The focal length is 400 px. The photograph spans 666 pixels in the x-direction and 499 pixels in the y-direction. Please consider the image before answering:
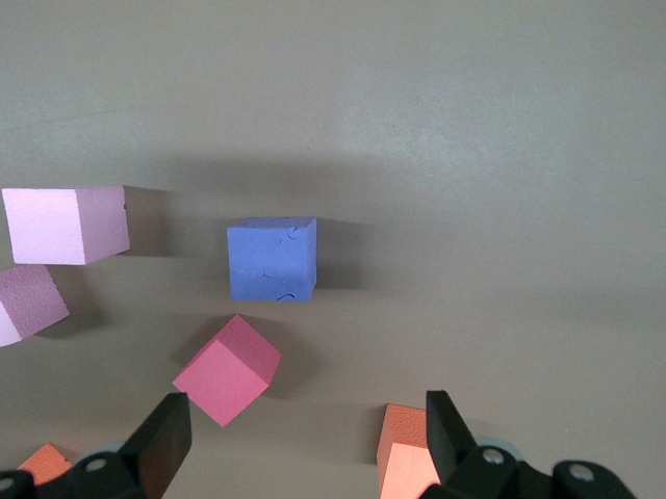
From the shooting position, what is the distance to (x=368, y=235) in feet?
1.185

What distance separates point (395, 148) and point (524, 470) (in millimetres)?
281

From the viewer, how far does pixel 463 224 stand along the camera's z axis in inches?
13.97

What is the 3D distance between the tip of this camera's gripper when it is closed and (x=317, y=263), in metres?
0.211

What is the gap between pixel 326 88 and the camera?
1.103 ft

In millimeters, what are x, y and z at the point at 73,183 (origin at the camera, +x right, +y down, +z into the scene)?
(-239, -62, 364)

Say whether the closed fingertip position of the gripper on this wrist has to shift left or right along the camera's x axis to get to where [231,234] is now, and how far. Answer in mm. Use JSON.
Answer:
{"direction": "left", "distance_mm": 68}

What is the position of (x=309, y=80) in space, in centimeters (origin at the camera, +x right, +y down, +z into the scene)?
(-2.1, -14.3, 33.5)

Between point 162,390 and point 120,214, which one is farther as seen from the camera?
point 162,390

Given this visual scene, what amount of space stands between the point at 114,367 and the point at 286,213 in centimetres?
23.9

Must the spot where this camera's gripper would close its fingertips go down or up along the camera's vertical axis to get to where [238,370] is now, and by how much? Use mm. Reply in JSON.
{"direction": "down", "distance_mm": 39}

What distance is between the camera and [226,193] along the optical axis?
360 mm

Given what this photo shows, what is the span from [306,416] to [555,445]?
250 millimetres

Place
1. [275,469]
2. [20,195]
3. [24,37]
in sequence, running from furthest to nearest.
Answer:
[275,469]
[24,37]
[20,195]

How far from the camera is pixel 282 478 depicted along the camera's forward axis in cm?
42.3

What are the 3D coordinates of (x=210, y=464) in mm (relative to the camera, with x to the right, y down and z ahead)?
(-132, 226, 423)

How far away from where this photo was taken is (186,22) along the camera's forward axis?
0.330 metres

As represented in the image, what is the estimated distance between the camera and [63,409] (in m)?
0.418

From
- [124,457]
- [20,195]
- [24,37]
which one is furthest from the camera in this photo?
[24,37]

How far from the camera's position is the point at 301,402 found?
402mm

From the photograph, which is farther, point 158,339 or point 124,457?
point 158,339

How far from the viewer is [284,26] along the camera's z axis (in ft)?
1.073

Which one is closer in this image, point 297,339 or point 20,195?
point 20,195

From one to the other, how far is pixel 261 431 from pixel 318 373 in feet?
0.298

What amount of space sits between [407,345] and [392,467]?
105mm

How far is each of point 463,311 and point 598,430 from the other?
18.6 cm

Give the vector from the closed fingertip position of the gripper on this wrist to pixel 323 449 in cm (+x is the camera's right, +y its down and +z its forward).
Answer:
(-0.2, 14.5, 24.9)
